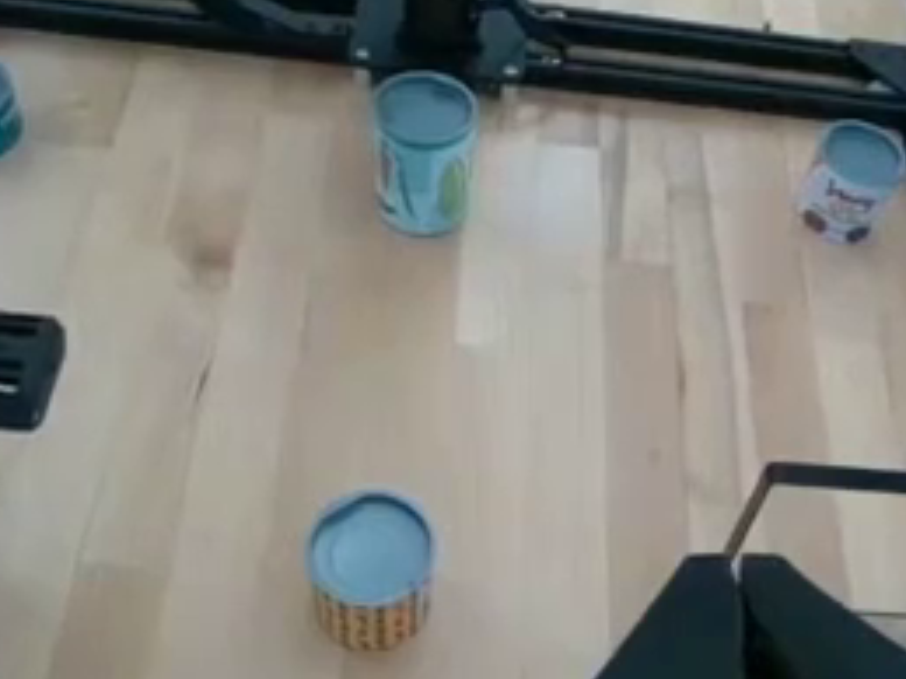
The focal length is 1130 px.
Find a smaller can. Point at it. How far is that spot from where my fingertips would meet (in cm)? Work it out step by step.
Where the fingertips would meet: pixel (728, 612), depth ≈ 10.9 cm
Smaller can: pixel (855, 176), depth ≈ 78.6 cm
Ahead = object depth - fingertip depth = 78.6 - 10.9 = 67.7 cm
Right of the fingertips ≈ 15.4 cm
Down from the fingertips ≈ -18.7 cm
Total distance = sqrt(ahead^2 + right^2 + down^2) = sqrt(67.7^2 + 15.4^2 + (-18.7)^2) = 71.9 cm
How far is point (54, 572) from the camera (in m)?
0.59
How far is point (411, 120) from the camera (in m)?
0.72
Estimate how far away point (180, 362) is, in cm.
67.2
